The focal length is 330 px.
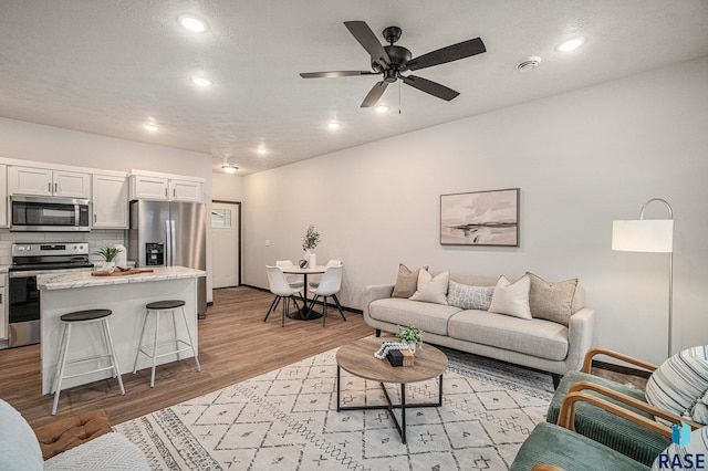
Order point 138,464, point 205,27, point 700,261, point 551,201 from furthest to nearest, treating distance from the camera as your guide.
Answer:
point 551,201 > point 700,261 > point 205,27 > point 138,464

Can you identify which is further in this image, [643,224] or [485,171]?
[485,171]

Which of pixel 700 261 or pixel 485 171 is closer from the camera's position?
pixel 700 261

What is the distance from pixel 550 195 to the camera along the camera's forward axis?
143 inches

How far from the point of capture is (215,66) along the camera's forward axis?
293 cm

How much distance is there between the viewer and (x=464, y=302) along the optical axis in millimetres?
3842

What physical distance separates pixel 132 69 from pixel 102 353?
259cm

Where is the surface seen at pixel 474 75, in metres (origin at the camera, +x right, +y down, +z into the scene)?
(1.13, -1.51, 3.12)

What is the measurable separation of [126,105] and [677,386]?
5.21m

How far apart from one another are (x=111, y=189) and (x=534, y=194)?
5.71m

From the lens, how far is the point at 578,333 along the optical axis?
9.02 ft

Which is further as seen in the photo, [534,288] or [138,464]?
[534,288]

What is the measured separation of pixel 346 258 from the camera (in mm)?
5789

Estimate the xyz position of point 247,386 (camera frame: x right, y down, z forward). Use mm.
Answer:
(-953, 1349, 2955)

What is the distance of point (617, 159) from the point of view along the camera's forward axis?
3.23 metres

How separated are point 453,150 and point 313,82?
212 cm

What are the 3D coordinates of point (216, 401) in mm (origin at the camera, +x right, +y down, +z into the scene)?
(-1118, 1351, 2686)

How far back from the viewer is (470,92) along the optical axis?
3.48m

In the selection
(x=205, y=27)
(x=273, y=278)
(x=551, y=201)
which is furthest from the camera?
(x=273, y=278)

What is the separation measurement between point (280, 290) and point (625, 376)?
13.4 feet

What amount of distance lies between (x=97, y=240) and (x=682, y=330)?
23.3 ft

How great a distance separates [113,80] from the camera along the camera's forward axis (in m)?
3.18

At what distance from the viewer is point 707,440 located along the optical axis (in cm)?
115
